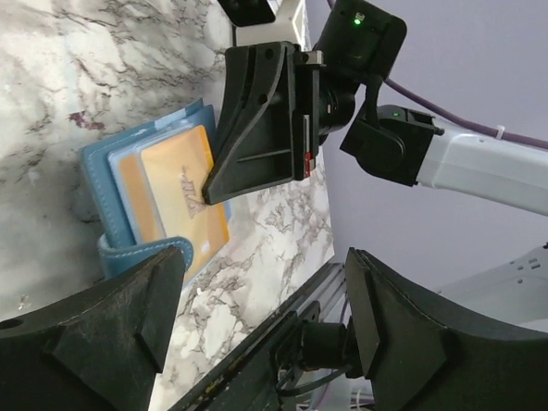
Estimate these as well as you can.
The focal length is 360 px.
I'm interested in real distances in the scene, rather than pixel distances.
Question: How far would I have to move to get from pixel column 46, row 369 to pixel column 447, row 179 in a straight line?
Answer: 13.3 in

Question: How far would I have to move to get from pixel column 262, row 43 to pixel column 426, row 396 in a straight line?
Answer: 9.7 in

Question: How far would I have to move to get from pixel column 267, row 58 to pixel column 386, row 211 in a straight line?
Answer: 22.0 in

Question: Camera distance of pixel column 426, row 396?
Answer: 2.7 in

